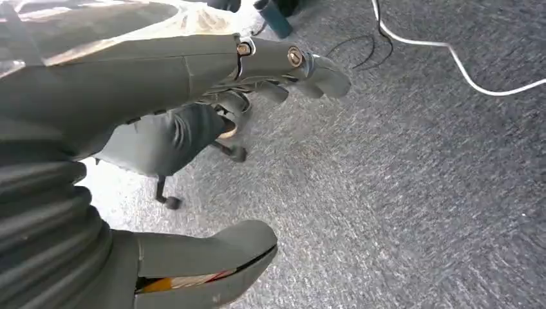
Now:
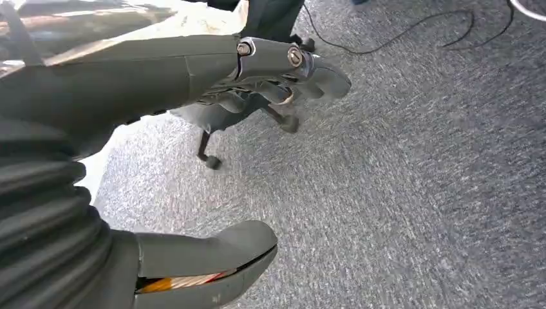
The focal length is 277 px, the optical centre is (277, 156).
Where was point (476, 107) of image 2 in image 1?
[387, 115]
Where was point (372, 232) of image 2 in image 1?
[322, 239]
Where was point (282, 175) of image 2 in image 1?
[238, 203]
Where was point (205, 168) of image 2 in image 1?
[166, 209]
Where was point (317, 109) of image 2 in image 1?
[260, 137]
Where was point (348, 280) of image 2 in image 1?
[308, 289]
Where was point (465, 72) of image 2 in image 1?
[374, 87]
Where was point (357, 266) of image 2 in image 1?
[314, 274]
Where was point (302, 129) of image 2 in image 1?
[250, 157]
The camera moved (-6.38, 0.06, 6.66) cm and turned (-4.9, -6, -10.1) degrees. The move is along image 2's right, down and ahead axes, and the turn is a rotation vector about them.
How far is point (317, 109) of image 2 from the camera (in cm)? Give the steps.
Same point in image 1: (260, 137)
Lens distortion: small
With the camera's turn undone = (260, 137) rotated by (4.9, 6, 10.1) degrees = (295, 113)
Shift in x = 295 - 317 = -22 px
Pixels from centre = 295 - 277 = 18 px
Depth = (focal length * move right - pixels from centre * move ahead) / shift = (277 * (-6.38) - 18 * 6.66) / (-22) = (-1767.26 - 119.88) / (-22) = -1887.14 / (-22) = 85.8 cm
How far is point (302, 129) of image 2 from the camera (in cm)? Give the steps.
Same point in image 1: (250, 157)
Lens distortion: small
With the camera's turn undone = (250, 157) rotated by (4.9, 6, 10.1) degrees = (281, 131)
Shift in x = 281 - 302 = -21 px
Pixels from centre = 281 - 277 = 4 px
Depth = (focal length * move right - pixels from centre * move ahead) / shift = (277 * (-6.38) - 4 * 6.66) / (-21) = (-1767.26 - 26.64) / (-21) = -1793.9 / (-21) = 85.4 cm
